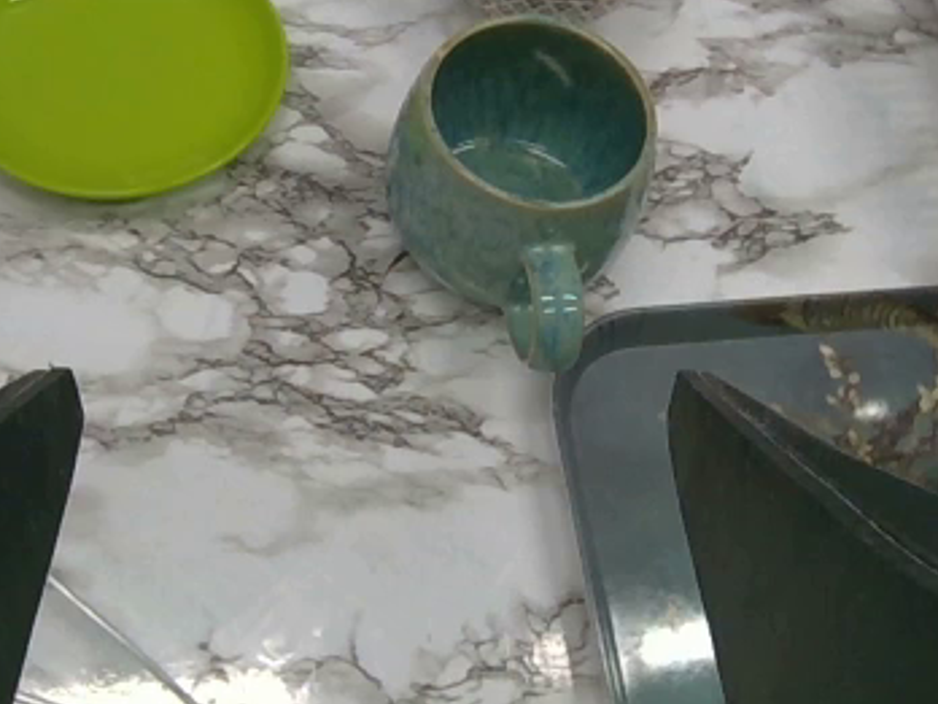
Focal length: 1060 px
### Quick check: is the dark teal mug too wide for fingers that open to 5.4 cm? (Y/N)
Y

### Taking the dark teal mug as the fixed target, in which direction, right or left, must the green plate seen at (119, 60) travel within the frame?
right

